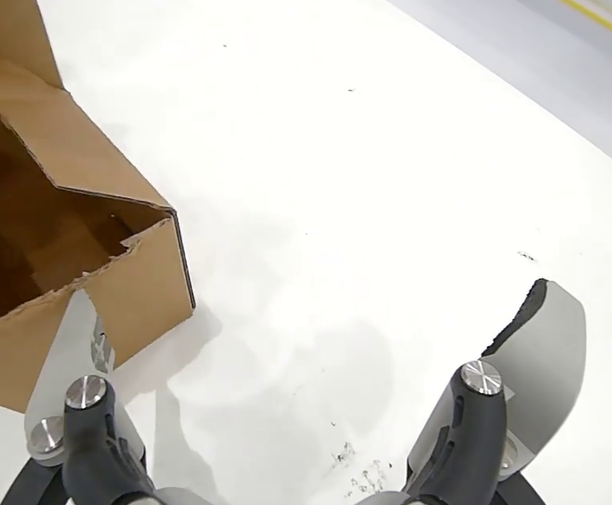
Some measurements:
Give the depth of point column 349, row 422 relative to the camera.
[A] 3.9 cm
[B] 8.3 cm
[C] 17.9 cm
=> [C] 17.9 cm
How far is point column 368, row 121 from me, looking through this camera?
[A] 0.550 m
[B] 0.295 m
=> [B] 0.295 m
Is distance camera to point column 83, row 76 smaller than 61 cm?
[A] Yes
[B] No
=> [A] Yes
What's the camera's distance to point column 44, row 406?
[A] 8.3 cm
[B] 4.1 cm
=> [A] 8.3 cm
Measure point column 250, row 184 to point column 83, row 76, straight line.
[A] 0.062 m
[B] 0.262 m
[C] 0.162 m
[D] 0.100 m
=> [C] 0.162 m
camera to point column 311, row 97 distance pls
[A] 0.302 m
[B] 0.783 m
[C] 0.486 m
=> [A] 0.302 m
